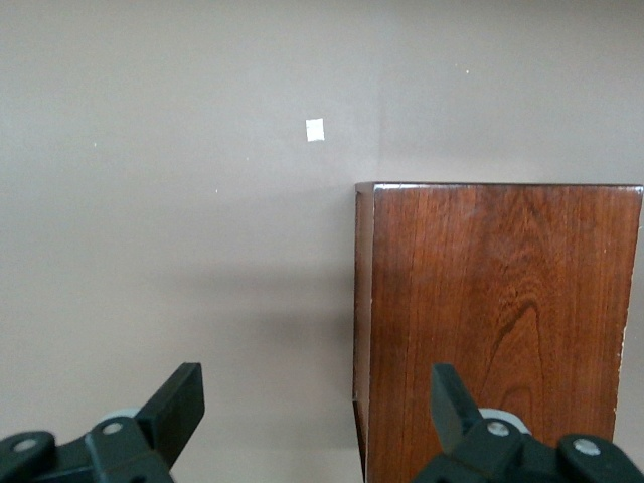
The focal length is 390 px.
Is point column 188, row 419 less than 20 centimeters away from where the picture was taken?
yes

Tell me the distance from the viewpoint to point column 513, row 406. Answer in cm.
~39.3 centimeters

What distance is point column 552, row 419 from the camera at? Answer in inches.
~15.6 inches

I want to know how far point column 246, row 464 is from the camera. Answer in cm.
~62.6 centimeters

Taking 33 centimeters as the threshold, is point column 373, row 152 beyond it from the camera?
yes

